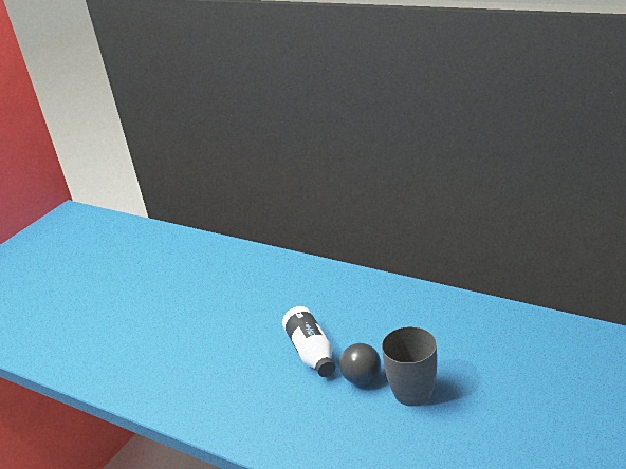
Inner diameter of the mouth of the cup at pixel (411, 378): 80 mm
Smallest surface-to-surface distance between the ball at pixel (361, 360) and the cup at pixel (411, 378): 16 mm
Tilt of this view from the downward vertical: 58°
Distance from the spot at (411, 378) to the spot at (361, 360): 94 mm
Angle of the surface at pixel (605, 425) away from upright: 90°
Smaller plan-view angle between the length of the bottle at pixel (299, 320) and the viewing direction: 16°
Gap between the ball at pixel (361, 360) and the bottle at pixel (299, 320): 8 mm
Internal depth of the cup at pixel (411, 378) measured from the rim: 92 mm
